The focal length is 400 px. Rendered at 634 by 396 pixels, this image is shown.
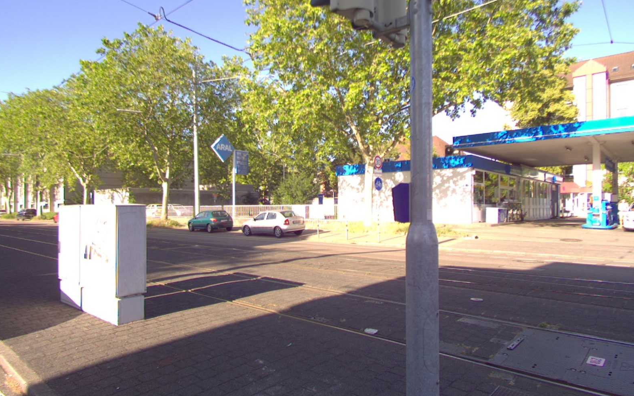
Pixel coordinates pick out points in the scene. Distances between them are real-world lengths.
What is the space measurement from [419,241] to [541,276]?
979 centimetres

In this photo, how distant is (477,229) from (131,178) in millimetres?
63646

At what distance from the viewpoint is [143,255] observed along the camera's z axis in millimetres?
4834

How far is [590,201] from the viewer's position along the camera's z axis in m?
49.9

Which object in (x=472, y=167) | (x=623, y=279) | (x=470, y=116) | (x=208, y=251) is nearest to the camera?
(x=623, y=279)

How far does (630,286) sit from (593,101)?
5329 centimetres

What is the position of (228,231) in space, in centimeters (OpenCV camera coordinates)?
(-588, 217, 2662)

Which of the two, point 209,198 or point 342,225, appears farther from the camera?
point 209,198

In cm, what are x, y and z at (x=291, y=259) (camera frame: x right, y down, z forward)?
(-67, 156, 1040)

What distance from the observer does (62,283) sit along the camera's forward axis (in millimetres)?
7415

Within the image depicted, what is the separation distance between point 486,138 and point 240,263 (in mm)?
17287

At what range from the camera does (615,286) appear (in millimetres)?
6830

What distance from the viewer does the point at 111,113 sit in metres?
28.4

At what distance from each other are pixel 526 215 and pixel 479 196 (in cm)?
544

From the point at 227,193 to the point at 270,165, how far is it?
7.85 meters

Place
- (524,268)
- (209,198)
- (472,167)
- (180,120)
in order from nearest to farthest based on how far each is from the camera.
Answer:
(524,268) → (472,167) → (180,120) → (209,198)

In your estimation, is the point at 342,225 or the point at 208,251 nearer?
the point at 208,251

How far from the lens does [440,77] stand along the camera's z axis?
74.0 inches

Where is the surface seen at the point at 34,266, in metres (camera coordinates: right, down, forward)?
(-6.76, 1.60, 9.54)

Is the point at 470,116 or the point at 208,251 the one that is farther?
the point at 470,116

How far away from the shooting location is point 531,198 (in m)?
32.8

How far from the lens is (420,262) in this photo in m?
9.76

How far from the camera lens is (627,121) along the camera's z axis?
59.3ft
